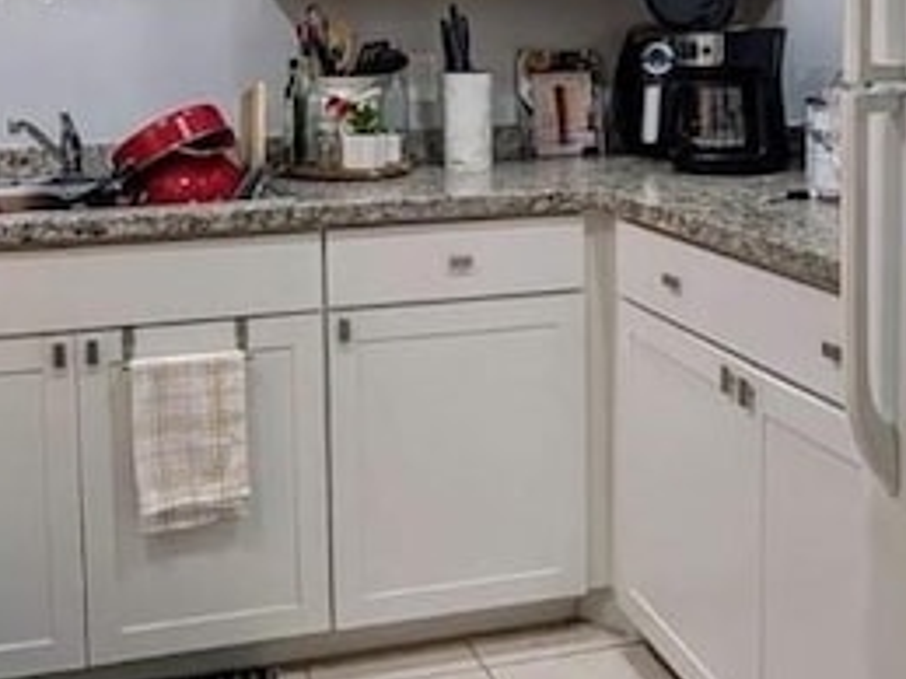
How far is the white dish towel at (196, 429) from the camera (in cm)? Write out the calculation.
Edges: (186, 353), (194, 527)
Physical size ≈ 31.3 cm
Size in the image = √((194 − 186)² + (527 − 353)²) = 174 px
Focal length ≈ 1360 px
Depth = focal length × physical size ÷ size in the image = 1360 × 31.3 ÷ 174 = 244.6 cm
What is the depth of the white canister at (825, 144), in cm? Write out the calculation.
Edges: (826, 88), (825, 201)
Physical size ≈ 19.2 cm
Size in the image = √((826 − 825)² + (201 − 88)²) = 113 px
Depth = focal length × physical size ÷ size in the image = 1360 × 19.2 ÷ 113 = 231.1 cm
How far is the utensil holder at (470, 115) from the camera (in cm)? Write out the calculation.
Edges: (467, 71), (469, 173)
Physical size ≈ 22.2 cm
Size in the image = √((469 − 467)² + (173 − 71)²) = 102 px
Depth = focal length × physical size ÷ size in the image = 1360 × 22.2 ÷ 102 = 296.0 cm
